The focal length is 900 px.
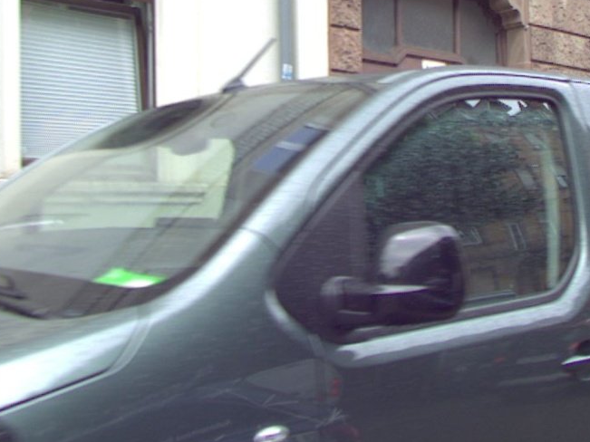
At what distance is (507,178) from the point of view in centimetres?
283

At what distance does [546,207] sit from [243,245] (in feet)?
4.81

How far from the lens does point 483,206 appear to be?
101 inches

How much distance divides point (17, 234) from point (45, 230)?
0.09m

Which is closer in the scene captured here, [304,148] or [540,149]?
[304,148]

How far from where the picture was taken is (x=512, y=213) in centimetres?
287

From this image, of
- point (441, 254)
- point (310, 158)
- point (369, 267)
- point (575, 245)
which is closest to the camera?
point (310, 158)

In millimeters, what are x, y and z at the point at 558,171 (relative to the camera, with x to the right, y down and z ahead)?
(763, -140, 2635)

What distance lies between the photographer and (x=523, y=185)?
2.40 meters

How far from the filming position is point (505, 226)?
8.23 ft

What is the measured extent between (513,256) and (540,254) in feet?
0.72

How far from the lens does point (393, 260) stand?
280cm

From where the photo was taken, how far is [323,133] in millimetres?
2082

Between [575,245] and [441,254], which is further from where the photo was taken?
[441,254]

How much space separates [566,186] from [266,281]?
1338 mm

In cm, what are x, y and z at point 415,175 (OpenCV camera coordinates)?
(28, -11, 212)

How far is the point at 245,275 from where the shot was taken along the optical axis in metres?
3.75

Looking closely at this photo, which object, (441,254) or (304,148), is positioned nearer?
(304,148)

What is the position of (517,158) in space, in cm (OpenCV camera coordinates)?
(67, -18, 274)

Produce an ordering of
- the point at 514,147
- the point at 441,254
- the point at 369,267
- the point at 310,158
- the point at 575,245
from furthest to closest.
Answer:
1. the point at 369,267
2. the point at 441,254
3. the point at 575,245
4. the point at 514,147
5. the point at 310,158

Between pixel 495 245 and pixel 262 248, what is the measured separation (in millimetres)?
1215

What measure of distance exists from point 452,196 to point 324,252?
4.38ft

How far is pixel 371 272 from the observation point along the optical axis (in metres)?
3.18
